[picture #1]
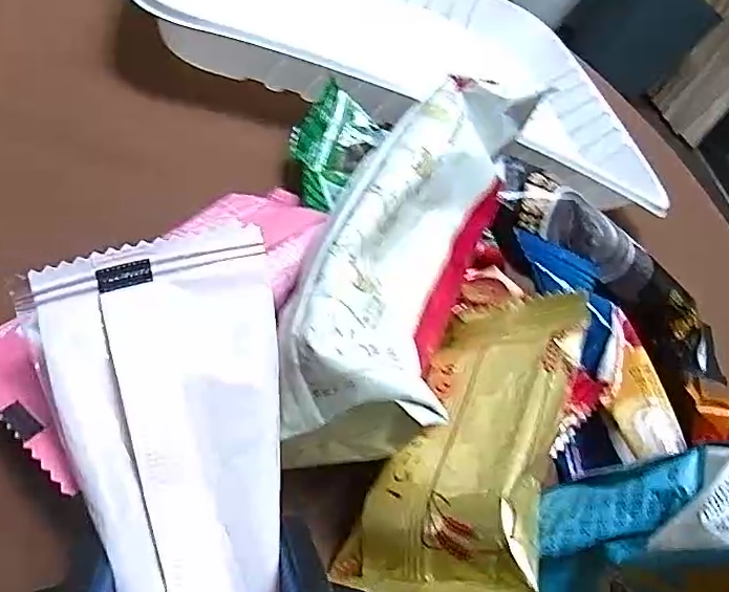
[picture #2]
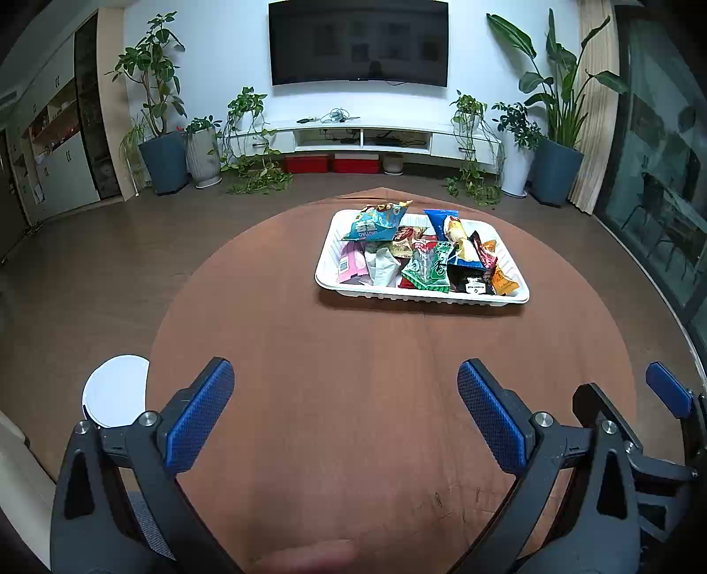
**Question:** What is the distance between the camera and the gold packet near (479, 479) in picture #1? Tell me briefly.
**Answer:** Somewhere near 13.1 centimetres.

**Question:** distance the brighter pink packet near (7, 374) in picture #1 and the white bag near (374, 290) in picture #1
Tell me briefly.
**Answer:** Best guess: 9.0 centimetres.

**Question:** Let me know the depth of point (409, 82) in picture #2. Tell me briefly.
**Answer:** 159.5 centimetres from the camera.

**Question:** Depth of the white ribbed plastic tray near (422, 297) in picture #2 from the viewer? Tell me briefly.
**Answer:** It's roughly 31.2 centimetres from the lens.

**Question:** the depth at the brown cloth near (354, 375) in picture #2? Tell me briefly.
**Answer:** 24.7 centimetres.

